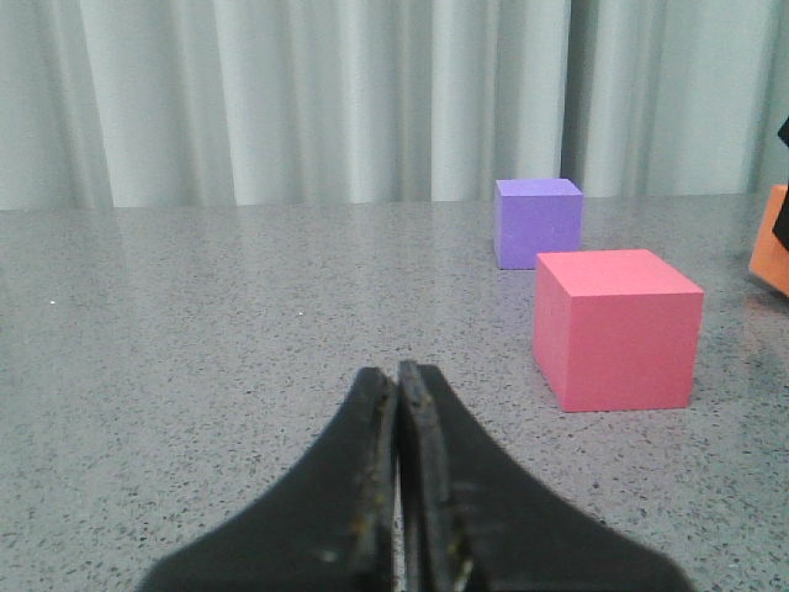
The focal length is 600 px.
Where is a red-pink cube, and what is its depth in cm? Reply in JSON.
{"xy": [618, 313], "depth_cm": 27.2}
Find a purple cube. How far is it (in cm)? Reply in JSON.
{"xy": [538, 210], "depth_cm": 46.0}
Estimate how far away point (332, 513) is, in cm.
6.8
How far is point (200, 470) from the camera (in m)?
0.257
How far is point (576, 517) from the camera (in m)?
0.068
